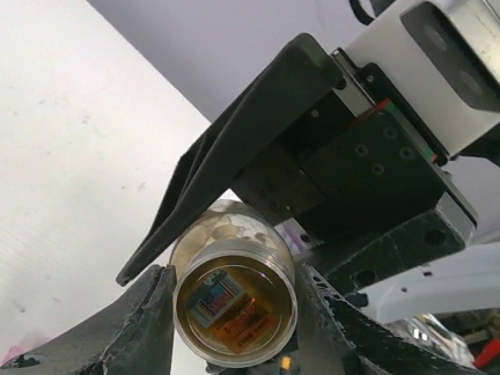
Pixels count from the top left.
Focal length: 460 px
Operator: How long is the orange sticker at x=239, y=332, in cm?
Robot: 1.7
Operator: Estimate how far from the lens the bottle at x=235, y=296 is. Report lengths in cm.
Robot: 13.9
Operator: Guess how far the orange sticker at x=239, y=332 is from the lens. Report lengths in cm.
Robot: 14.0
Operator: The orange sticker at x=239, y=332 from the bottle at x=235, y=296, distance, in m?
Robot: 0.011
